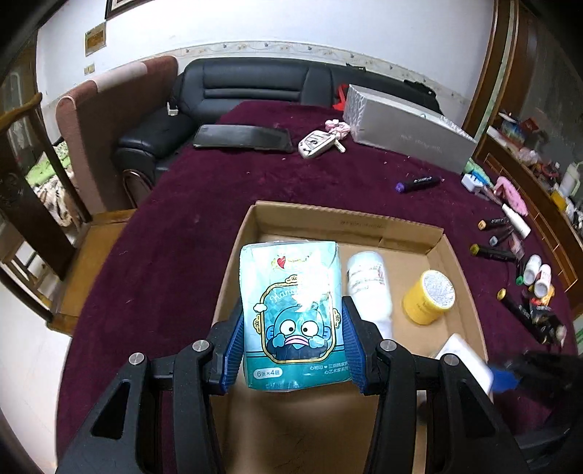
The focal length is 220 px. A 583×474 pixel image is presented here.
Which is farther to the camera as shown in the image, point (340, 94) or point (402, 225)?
point (340, 94)

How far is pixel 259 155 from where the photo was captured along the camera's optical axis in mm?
306

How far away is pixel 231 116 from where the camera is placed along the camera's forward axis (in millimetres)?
414

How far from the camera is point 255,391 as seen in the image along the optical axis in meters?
0.123

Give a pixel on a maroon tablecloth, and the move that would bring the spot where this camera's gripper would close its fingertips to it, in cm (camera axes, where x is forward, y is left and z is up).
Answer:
[182, 226], offset (7.1, 10.8, 5.5)

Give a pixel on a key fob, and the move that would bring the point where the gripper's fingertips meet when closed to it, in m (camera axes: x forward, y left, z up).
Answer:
(317, 144), offset (0.195, -0.040, 0.197)

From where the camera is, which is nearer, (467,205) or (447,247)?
(447,247)

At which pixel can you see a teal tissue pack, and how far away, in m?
[293, 310], 0.095 m

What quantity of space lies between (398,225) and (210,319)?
18.4 cm

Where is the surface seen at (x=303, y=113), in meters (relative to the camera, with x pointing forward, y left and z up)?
(0.457, -0.025, 0.313)

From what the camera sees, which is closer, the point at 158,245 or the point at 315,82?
the point at 158,245

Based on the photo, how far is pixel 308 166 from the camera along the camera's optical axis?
0.306 meters

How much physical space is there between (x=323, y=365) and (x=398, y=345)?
0.035 meters

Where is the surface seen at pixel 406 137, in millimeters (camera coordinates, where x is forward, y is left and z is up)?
(357, -221, 213)

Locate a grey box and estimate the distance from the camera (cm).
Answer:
(408, 135), 35.2 cm

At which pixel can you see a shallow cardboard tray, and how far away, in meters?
[350,222], 0.197 meters

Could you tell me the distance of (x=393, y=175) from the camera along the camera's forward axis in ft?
1.079

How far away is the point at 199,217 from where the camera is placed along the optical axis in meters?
0.213

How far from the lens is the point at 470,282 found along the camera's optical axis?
207 mm

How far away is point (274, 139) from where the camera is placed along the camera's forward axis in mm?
331

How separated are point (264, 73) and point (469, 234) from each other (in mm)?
1314

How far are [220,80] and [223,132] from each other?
3.652 ft

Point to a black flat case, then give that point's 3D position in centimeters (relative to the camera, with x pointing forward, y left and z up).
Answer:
(241, 137), at (31.8, 8.0, 17.4)
